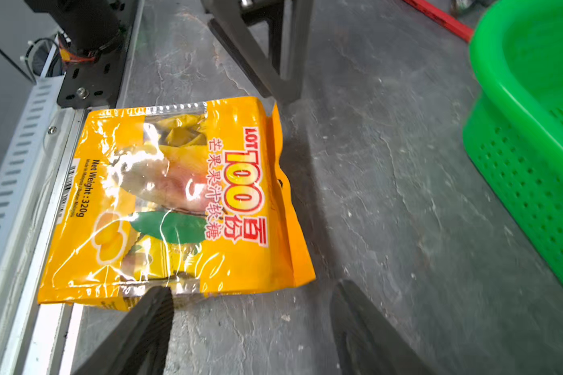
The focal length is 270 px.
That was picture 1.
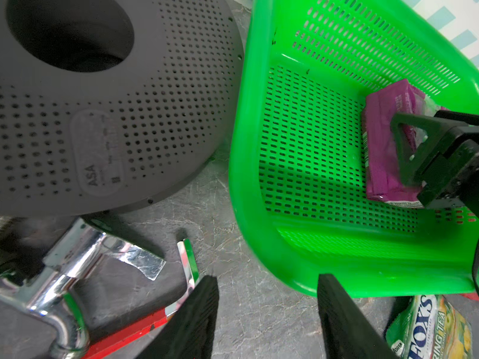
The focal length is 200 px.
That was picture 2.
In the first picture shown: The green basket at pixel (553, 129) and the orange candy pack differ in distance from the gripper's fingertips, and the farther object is the green basket.
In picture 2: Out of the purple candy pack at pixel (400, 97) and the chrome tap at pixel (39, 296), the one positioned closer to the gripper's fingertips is the chrome tap.
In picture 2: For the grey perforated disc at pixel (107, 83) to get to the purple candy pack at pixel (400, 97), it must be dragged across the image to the right.
